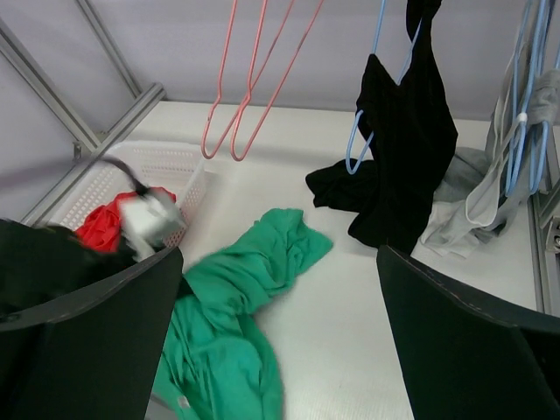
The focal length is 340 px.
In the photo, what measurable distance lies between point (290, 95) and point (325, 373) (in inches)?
27.31

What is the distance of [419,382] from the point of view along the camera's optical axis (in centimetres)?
10.7

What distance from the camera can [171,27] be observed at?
883mm

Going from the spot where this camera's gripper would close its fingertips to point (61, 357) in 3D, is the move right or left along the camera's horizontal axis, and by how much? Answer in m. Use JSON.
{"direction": "left", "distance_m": 0.045}

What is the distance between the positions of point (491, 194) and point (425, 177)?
0.170 m

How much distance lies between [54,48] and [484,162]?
104.5 centimetres

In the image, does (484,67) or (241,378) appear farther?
(484,67)

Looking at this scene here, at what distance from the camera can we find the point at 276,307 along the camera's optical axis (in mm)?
576

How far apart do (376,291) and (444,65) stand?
50.3cm

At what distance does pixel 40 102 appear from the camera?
798 mm

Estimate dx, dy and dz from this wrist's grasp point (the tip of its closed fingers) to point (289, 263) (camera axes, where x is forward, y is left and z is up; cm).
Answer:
(43.3, -1.5, -6.6)

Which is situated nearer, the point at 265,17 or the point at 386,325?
the point at 386,325

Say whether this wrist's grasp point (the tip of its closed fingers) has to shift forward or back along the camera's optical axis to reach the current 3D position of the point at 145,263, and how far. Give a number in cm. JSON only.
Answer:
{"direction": "back", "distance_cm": 2.7}

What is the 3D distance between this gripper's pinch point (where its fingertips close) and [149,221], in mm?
216

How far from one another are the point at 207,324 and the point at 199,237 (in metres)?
0.263

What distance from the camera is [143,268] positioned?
0.115 m

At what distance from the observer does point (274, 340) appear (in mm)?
541

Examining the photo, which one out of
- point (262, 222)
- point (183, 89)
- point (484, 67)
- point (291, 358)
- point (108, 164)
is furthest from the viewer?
point (183, 89)

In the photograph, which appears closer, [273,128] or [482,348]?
[482,348]

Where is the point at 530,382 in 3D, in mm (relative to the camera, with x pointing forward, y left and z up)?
(60, -44, -30)

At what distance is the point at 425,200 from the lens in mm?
585

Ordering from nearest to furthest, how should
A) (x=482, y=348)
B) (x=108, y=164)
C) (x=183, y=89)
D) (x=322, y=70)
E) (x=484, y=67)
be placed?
(x=482, y=348), (x=484, y=67), (x=108, y=164), (x=322, y=70), (x=183, y=89)

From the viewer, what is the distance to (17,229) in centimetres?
25.5

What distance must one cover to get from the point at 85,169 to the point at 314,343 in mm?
746

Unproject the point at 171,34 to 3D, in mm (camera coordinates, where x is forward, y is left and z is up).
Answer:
(900, 292, 478)

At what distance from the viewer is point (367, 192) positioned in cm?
63.6

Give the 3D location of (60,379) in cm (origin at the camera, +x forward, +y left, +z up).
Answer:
(7.1, 4.6, -3.4)
